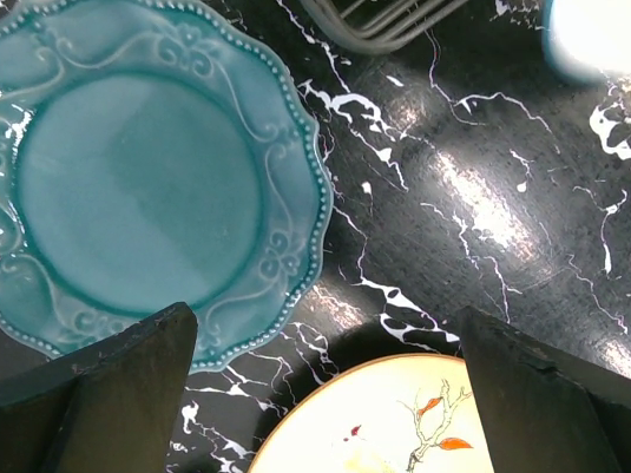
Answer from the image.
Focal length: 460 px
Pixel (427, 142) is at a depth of 259 mm.
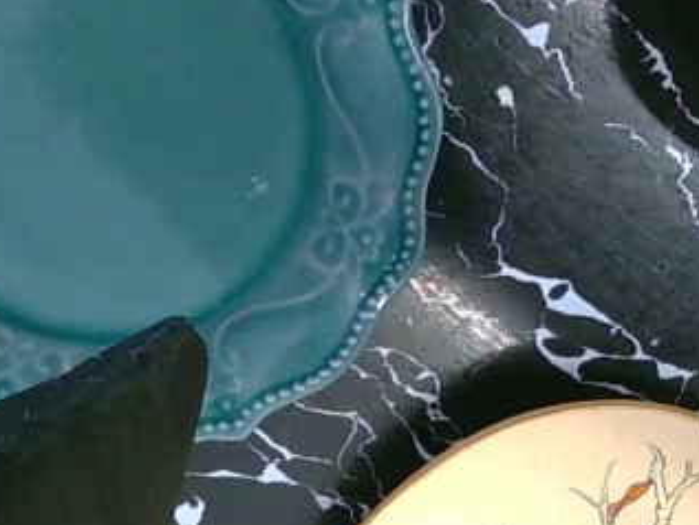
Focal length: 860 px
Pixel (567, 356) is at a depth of 283 mm.
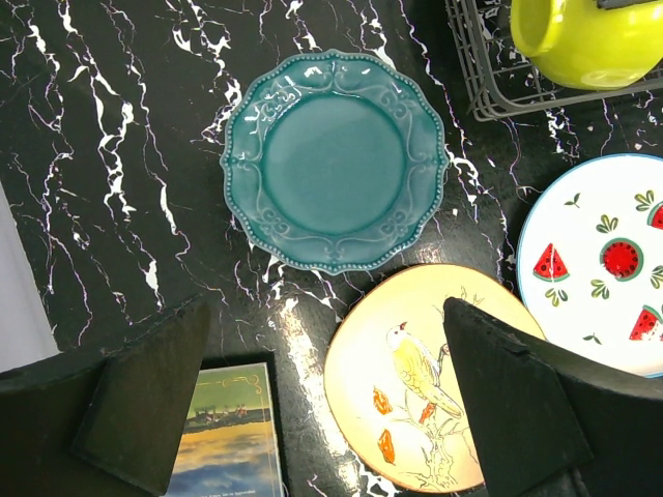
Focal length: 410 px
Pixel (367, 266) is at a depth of 365 mm.
